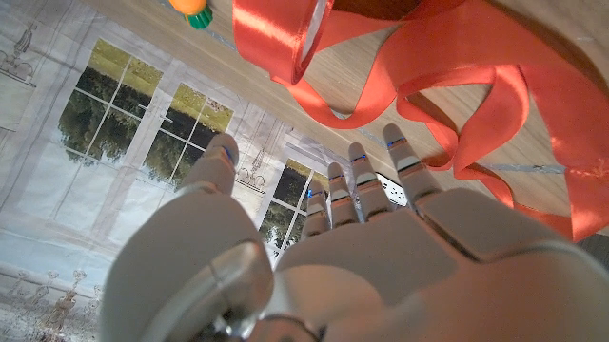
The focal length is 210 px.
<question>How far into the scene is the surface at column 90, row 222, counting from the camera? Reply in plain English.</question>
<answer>Approximately 52.1cm.</answer>
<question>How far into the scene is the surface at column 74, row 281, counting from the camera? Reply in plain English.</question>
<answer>Approximately 52.1cm.</answer>
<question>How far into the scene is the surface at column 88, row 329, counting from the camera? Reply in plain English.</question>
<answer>Approximately 52.6cm.</answer>
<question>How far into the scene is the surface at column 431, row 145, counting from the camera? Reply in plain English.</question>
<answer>Approximately 32.7cm.</answer>
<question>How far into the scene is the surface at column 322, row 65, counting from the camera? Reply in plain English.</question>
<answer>Approximately 27.0cm.</answer>
